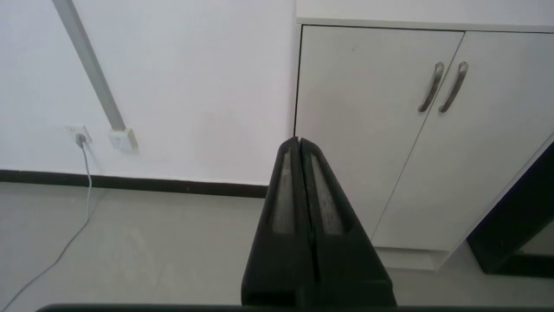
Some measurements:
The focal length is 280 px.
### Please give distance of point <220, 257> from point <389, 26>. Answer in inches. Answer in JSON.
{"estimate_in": 31.4}

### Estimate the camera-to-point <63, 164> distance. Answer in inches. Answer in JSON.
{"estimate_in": 40.5}

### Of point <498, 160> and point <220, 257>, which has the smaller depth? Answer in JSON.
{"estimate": "point <498, 160>"}

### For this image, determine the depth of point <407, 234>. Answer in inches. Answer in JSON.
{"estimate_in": 30.1}

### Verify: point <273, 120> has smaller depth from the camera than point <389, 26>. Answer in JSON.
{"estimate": false}

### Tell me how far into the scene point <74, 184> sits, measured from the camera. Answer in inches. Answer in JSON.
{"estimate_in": 43.0}

